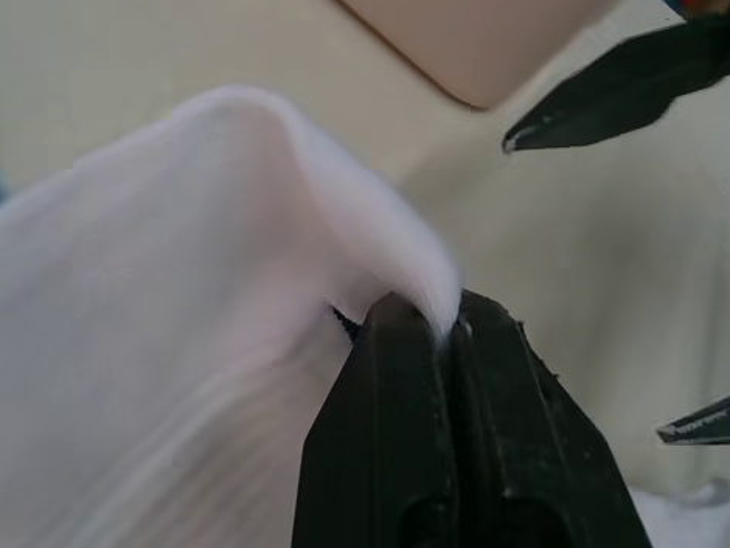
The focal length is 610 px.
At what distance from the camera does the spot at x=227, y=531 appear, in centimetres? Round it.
11 centimetres.
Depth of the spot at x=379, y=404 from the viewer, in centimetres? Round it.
Around 7 centimetres.
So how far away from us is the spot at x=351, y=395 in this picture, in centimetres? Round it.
7 centimetres or so.
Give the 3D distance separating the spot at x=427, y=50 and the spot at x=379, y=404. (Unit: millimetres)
235 millimetres
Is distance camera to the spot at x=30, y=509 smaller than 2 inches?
no
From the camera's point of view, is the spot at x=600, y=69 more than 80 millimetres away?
yes
